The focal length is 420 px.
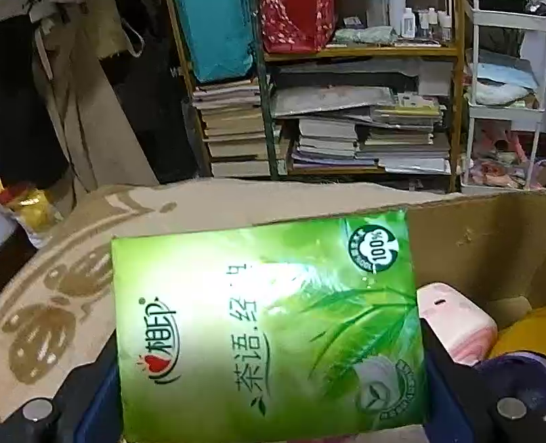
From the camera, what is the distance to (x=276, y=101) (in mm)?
1042

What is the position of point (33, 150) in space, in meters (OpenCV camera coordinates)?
(-0.585, -0.172, 0.893)

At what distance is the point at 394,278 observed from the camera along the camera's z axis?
9.0 cm

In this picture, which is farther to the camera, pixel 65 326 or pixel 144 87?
pixel 144 87

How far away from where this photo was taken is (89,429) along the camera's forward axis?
0.069 m

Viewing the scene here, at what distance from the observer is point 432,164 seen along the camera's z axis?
1033 mm

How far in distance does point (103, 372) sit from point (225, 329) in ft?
0.100

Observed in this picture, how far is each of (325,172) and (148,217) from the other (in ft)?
2.325

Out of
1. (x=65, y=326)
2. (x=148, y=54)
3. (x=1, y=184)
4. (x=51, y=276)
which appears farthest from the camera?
(x=148, y=54)

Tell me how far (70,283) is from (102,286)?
0.155ft

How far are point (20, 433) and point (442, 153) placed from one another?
1108 millimetres

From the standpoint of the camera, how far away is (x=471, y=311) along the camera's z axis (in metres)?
0.231

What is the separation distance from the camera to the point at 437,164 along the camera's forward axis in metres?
1.029

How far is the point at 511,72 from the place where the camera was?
0.859 m

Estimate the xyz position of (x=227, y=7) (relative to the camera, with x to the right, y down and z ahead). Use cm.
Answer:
(-9.9, -47.0, 82.9)

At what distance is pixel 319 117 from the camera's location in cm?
103.8

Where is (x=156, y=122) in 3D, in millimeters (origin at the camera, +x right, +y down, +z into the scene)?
(-333, -281, 1138)

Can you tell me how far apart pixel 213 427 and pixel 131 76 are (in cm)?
112.2

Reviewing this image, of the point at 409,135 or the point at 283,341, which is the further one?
the point at 409,135

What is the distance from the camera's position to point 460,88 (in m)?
0.890

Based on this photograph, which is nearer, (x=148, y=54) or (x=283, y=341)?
(x=283, y=341)

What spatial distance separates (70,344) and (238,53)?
768 mm

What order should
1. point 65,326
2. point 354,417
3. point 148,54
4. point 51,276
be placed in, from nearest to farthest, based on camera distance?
point 354,417 → point 65,326 → point 51,276 → point 148,54
